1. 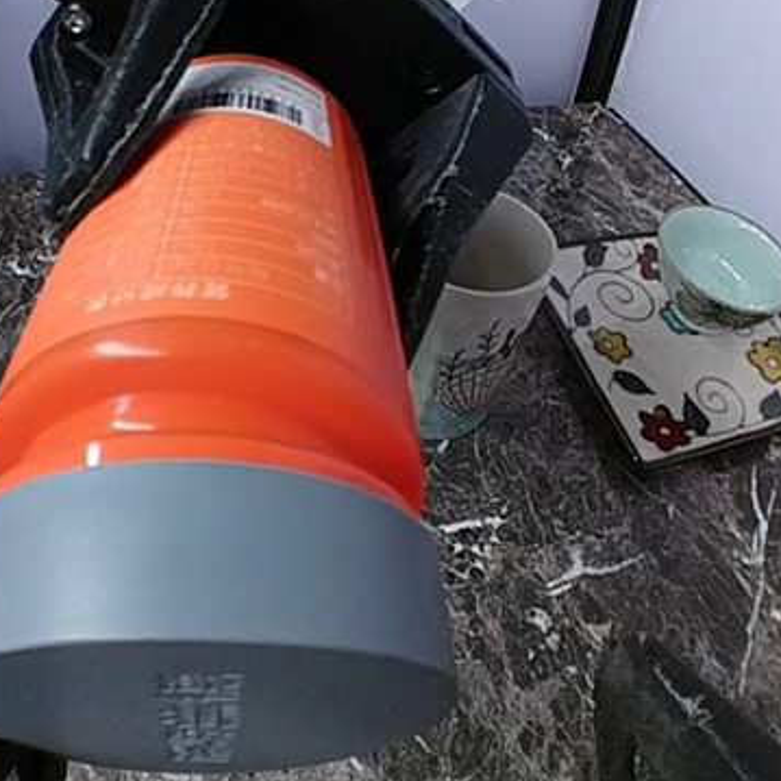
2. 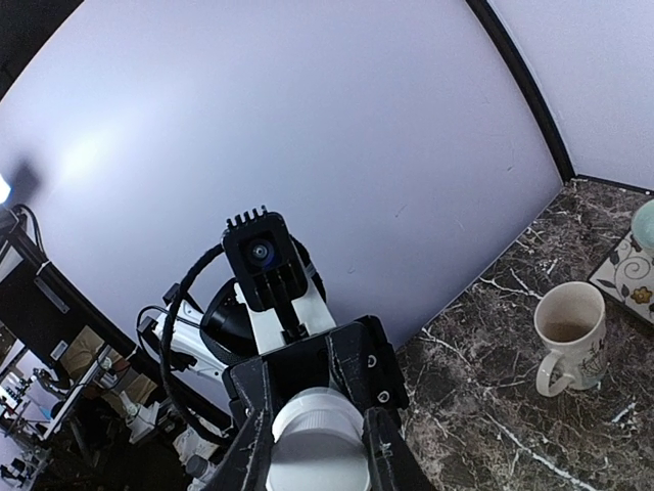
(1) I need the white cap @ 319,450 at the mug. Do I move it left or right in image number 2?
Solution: right
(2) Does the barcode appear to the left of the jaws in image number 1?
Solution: yes
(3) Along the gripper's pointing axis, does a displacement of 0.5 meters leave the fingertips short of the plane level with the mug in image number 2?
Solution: no
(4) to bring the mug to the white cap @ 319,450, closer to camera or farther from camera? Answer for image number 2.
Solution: closer
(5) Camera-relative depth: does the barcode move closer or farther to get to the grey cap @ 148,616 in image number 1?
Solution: closer
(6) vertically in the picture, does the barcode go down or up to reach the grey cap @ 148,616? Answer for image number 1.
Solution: down
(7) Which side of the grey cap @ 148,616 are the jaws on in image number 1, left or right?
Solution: right
